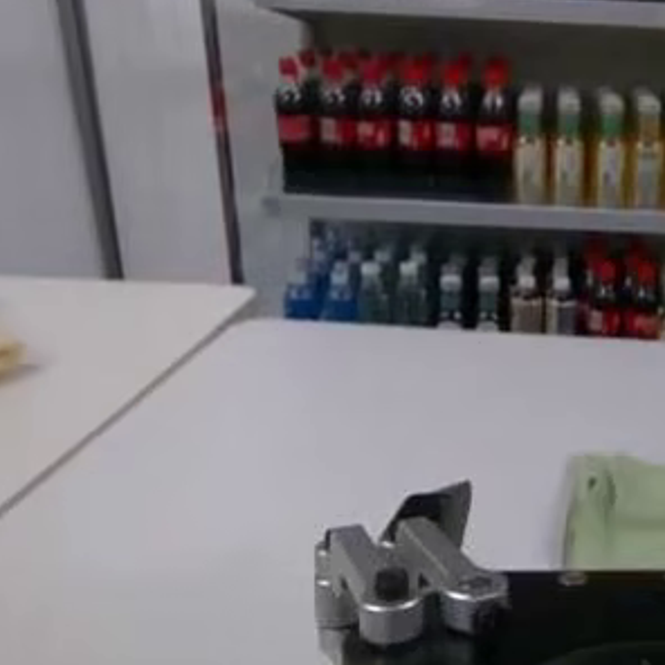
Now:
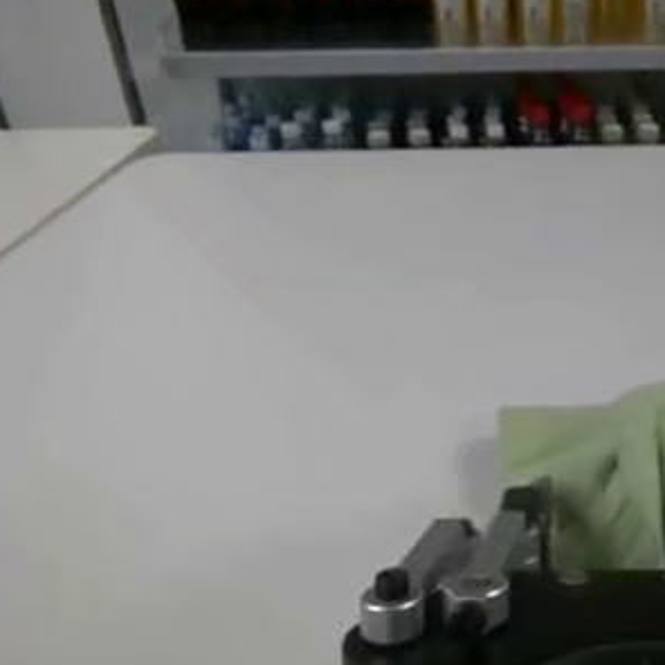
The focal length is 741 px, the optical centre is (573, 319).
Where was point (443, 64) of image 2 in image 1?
[519, 219]
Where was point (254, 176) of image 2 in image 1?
[340, 350]
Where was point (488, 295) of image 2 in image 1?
[552, 509]
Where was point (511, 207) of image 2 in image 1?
[578, 406]
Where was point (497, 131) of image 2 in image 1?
[563, 284]
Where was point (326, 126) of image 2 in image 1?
[403, 268]
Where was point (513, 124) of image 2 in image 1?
[579, 277]
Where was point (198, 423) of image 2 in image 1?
[270, 636]
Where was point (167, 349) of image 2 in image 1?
[247, 544]
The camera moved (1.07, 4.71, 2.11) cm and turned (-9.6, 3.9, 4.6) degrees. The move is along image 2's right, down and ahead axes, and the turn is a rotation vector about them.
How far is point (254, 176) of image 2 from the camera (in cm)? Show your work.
Same point in image 1: (340, 350)
Lens distortion: small
With the camera's turn undone = (340, 350) rotated by (9.6, -3.9, -4.6) degrees = (280, 246)
Disparity in y = 246 - 176 = 70 px
Pixels from centre = 246 - 319 = -73 px
Depth = (focal length * move down - pixels from centre * move ahead) / disparity = (741 * 4.71 - (-73) * 2.11) / 70 = (3490.11 - (-154.03)) / 70 = 3644.14 / 70 = 52.1 cm
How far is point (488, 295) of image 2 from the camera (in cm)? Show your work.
Same point in image 1: (552, 509)
Lens distortion: small
With the camera's turn undone = (552, 509) rotated by (9.6, -3.9, -4.6) degrees = (513, 385)
Disparity in y = 385 - 295 = 90 px
Pixels from centre = 385 - 319 = 66 px
Depth = (focal length * move down - pixels from centre * move ahead) / disparity = (741 * 4.71 - 66 * 2.11) / 90 = (3490.11 - 139.26) / 90 = 3350.85 / 90 = 37.2 cm
